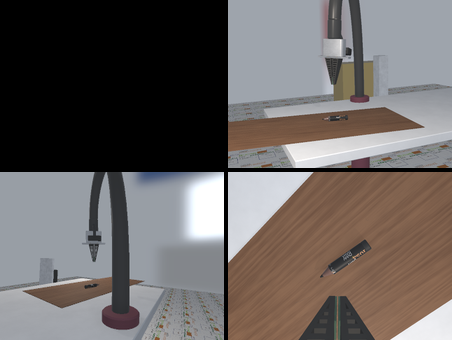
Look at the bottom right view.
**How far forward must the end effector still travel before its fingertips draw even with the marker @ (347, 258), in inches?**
4

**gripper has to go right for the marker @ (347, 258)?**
Yes

